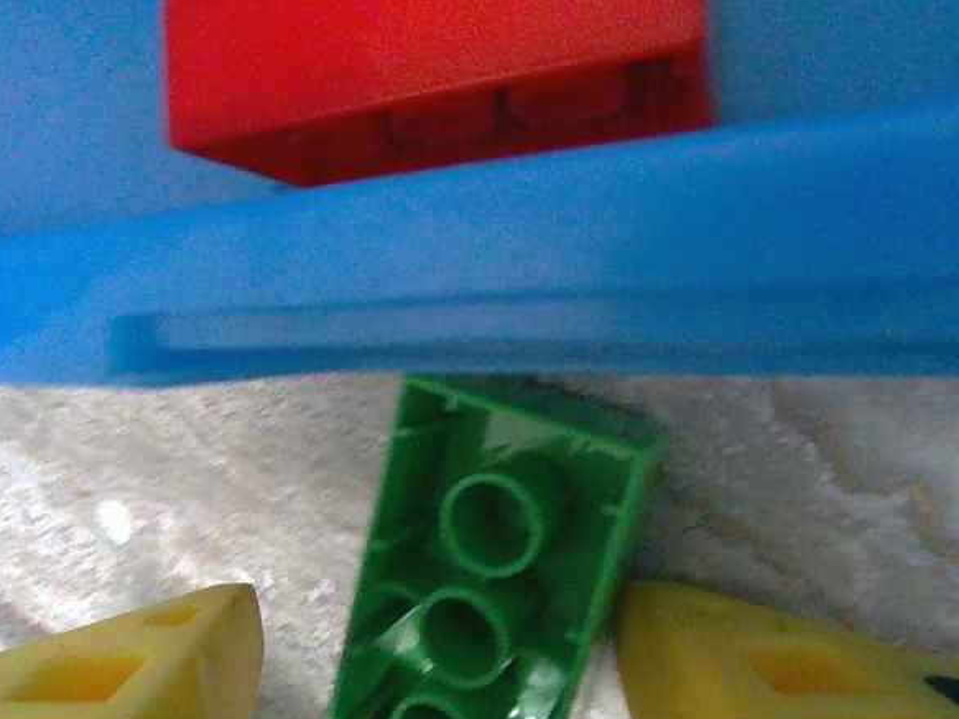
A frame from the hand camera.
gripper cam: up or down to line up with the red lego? up
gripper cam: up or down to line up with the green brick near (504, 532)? up
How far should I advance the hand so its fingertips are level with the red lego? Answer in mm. 7
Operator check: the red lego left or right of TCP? left
